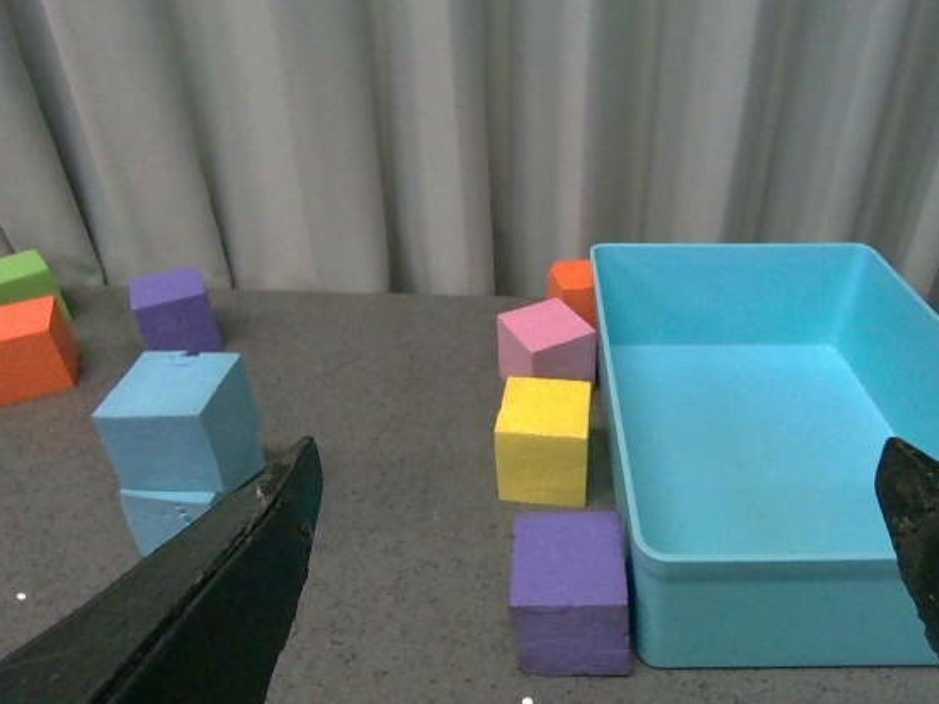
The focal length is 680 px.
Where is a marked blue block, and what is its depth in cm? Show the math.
Location: (179, 422)
Endpoints: (94, 422), (257, 422)
Span in the image = 257 − 94 = 163 px
Physical span ≈ 9.2 cm
Depth = focal length × physical span / span in the image = 680 × 9.2 / 163 = 38.4 cm
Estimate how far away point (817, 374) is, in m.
0.585
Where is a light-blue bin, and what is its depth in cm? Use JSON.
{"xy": [764, 364], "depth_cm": 60.1}
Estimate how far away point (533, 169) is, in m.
0.685
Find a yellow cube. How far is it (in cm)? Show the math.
Location: (541, 424)
Endpoints: (538, 502), (544, 380)
Span in the image = √((544 − 538)² + (502 − 380)²) = 122 px
Physical span ≈ 8.2 cm
Depth = focal length × physical span / span in the image = 680 × 8.2 / 122 = 45.7 cm
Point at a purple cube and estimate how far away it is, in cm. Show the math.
Location: (569, 577)
Endpoints: (510, 597), (626, 592)
Span in the image = √((626 − 510)² + (597 − 592)²) = 116 px
Physical span ≈ 5.7 cm
Depth = focal length × physical span / span in the image = 680 × 5.7 / 116 = 33.4 cm
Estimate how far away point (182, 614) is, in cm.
6.7
